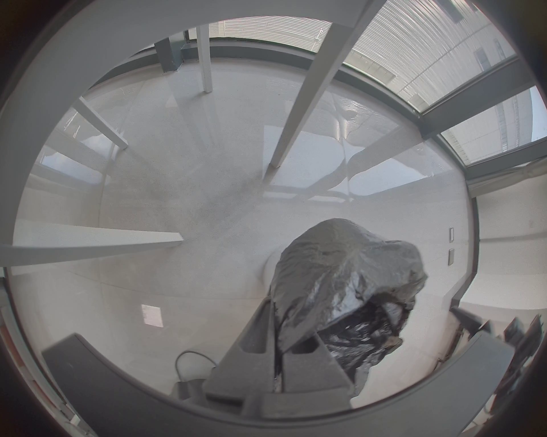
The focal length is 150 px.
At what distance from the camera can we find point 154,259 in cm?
30.9

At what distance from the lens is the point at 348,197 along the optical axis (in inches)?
17.46

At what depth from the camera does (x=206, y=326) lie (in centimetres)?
31.8

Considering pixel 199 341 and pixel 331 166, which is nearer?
pixel 199 341

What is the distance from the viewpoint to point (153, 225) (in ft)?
1.040

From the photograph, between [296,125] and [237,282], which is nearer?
[296,125]

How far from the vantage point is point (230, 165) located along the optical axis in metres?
0.374

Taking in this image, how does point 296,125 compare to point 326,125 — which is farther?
point 326,125

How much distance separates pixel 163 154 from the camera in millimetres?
336

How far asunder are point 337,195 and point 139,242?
48.8 cm

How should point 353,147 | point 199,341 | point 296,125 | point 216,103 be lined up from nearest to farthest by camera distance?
point 296,125
point 199,341
point 216,103
point 353,147

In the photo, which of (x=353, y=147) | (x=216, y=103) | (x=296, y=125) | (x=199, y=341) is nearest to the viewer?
(x=296, y=125)

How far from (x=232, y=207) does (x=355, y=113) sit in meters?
0.631

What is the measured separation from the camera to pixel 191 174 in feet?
1.147

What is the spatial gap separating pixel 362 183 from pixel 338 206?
0.466 ft

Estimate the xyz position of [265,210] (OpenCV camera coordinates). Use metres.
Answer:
(-0.021, -0.019, 0.381)

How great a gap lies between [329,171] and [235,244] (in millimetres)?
352

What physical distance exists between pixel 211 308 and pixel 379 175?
2.346ft

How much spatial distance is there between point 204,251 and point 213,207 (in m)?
0.110

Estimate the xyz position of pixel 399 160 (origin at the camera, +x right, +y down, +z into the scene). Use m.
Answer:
(0.588, -0.272, 0.533)

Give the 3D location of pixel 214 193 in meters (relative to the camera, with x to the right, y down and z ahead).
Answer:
(-0.150, -0.062, 0.359)

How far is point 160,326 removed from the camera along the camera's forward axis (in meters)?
0.288

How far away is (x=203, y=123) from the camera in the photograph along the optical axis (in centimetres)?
36.8
